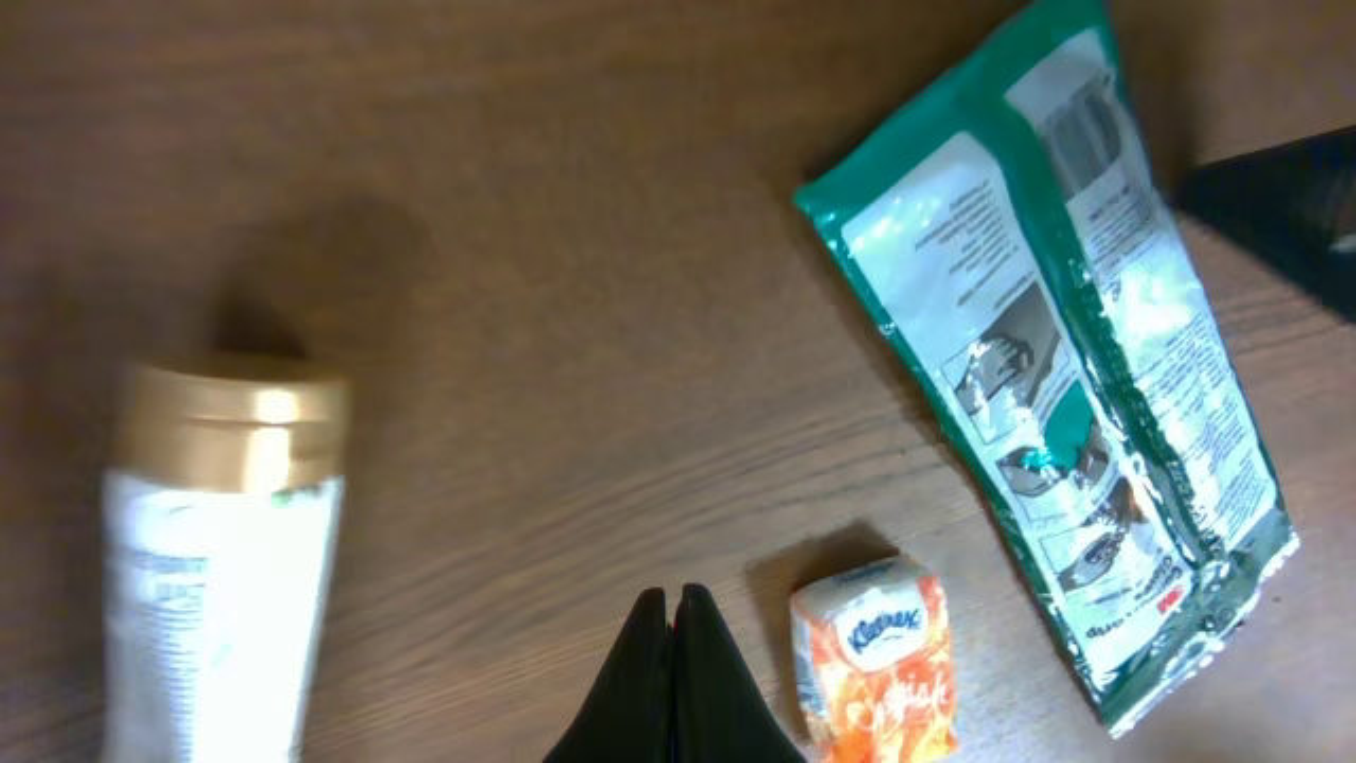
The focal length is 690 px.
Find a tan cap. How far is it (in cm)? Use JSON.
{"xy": [234, 427], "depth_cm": 15.5}
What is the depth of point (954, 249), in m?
0.238
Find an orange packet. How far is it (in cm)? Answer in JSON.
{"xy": [869, 613], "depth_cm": 24.4}
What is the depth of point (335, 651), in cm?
21.4
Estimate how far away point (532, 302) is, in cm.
21.6
